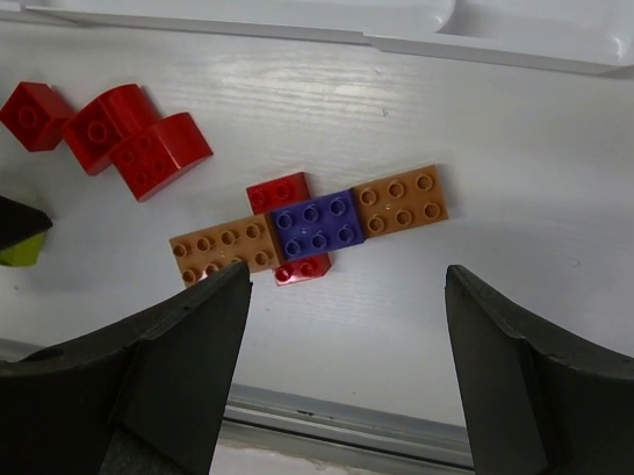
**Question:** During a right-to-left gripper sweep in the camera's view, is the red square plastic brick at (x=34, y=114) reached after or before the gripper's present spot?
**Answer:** after

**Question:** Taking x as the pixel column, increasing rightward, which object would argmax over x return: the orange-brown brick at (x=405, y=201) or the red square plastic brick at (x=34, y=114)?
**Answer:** the orange-brown brick

